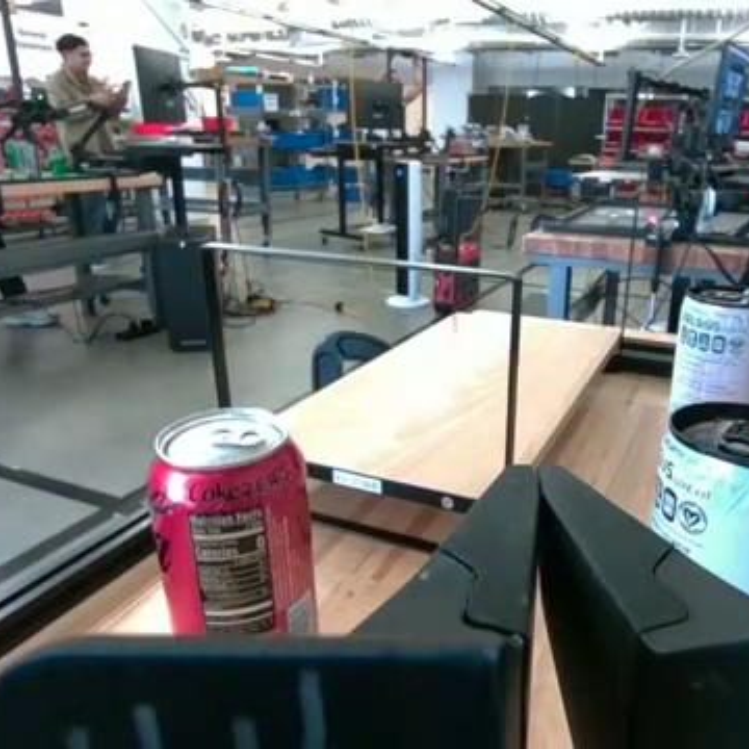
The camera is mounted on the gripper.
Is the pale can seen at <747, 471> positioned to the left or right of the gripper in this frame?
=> right
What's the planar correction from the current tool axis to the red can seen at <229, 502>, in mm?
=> left by 107 millimetres, down by 80 millimetres
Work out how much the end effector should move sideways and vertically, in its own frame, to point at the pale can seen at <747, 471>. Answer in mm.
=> right by 72 millimetres, down by 41 millimetres
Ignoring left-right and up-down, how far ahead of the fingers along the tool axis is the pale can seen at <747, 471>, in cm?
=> 8.7 centimetres
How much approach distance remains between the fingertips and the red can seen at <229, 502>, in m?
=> 0.135 metres
